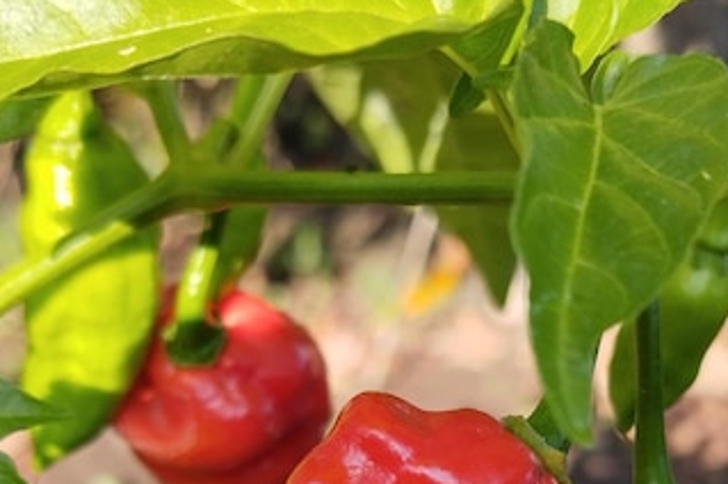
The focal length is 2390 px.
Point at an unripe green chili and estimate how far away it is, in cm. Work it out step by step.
Pixel: (94, 293)
Edges: (81, 92), (81, 444)
Size in pixels = 444 − 92 = 352 px
Physical size ≈ 4.9 cm
Distance from the camera = focal length × physical size ÷ size in pixels = 2390 × 4.9 ÷ 352 = 33.3 cm
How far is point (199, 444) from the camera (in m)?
0.35
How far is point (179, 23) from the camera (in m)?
0.23
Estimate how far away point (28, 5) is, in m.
0.22
